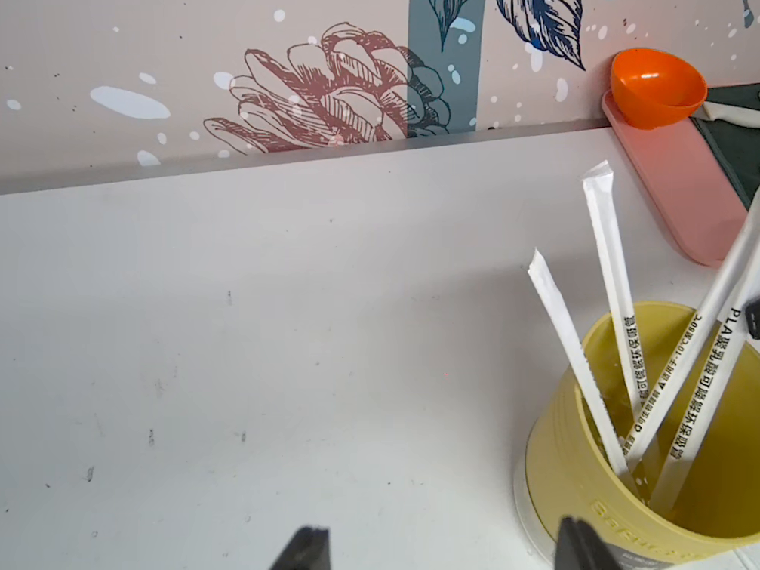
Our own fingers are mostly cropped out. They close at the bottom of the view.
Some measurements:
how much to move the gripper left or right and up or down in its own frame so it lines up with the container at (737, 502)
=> To line the gripper up with the container at (737, 502) in its own frame, it should move 15.7 centimetres to the right and 14.5 centimetres down.
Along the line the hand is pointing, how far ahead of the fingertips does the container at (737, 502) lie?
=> The remaining forward travel before the fingers are even with the container at (737, 502) is 12.4 centimetres.
